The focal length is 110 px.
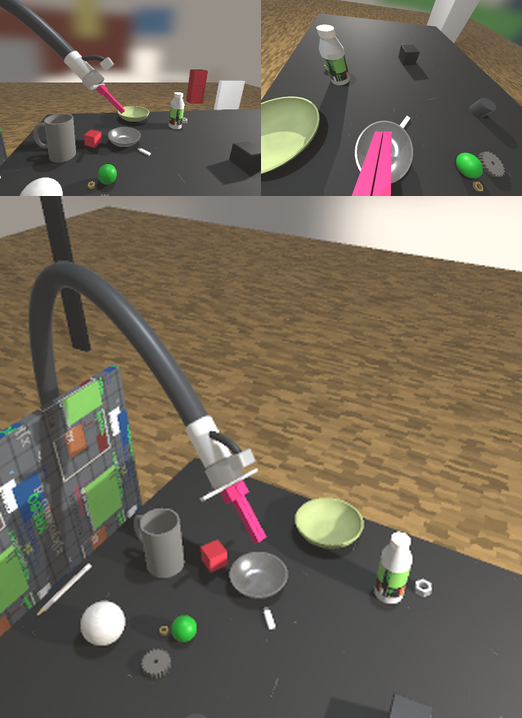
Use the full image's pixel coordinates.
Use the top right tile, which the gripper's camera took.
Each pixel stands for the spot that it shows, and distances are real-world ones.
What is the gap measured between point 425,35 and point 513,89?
2.079 meters

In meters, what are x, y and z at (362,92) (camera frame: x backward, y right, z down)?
(-0.287, -0.079, -0.015)

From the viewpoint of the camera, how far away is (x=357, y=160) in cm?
16.7

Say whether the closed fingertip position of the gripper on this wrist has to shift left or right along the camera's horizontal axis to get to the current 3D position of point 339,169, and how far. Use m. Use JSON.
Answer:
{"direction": "left", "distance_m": 0.078}

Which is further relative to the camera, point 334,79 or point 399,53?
point 399,53

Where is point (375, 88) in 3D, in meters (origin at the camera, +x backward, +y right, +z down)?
(-0.303, -0.044, -0.027)

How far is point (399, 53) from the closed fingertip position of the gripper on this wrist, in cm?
35.0

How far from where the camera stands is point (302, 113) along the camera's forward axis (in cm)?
21.9

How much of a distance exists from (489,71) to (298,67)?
104.55 inches

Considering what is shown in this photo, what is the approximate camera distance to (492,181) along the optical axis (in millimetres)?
203

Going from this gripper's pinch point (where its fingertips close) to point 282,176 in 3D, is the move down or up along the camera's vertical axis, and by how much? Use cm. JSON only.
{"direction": "down", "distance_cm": 7.6}

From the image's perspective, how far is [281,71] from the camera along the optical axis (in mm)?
288

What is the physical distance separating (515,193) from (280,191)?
1.300ft

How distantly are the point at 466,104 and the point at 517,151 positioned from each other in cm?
14.6

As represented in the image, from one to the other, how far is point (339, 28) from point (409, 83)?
0.444 metres

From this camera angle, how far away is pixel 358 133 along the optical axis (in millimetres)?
220

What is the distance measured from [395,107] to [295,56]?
0.356m

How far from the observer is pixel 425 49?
500 mm

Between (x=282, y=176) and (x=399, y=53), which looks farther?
(x=399, y=53)

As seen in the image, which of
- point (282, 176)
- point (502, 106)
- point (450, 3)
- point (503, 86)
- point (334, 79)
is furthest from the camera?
point (503, 86)

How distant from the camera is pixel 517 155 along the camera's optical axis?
24.4cm

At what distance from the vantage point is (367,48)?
16.82 inches

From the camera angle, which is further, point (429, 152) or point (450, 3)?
point (450, 3)

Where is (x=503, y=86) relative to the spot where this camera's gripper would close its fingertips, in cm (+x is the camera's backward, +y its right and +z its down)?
(-157.1, 180.7, -22.6)

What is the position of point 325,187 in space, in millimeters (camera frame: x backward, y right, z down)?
(-163, -102, 138)

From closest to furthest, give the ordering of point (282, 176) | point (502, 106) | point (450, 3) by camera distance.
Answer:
1. point (282, 176)
2. point (502, 106)
3. point (450, 3)

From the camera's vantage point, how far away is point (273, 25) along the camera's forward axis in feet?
5.830
